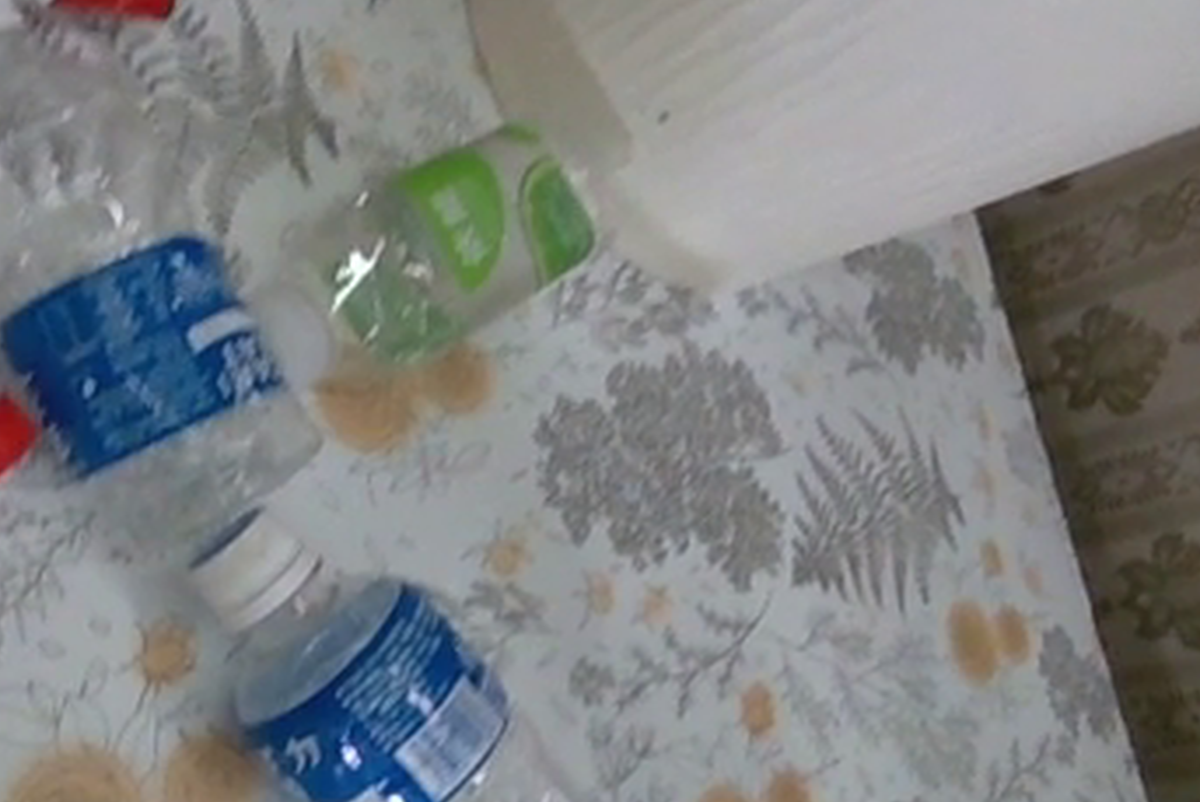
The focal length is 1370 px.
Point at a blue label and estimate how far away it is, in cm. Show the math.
Location: (141, 348)
Edge pixels: (36, 397), (242, 307)
Apparent span = sqrt((242 - 36)**2 + (397 - 307)**2) = 225 px
True span ~ 5.7 cm
Distance = focal length * true span / apparent span = 1370 * 5.7 / 225 = 34.7 cm
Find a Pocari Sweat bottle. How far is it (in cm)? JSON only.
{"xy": [372, 712], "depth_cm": 35.3}
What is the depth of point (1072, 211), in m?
0.832
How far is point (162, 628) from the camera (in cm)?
38.8
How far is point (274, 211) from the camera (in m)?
0.460
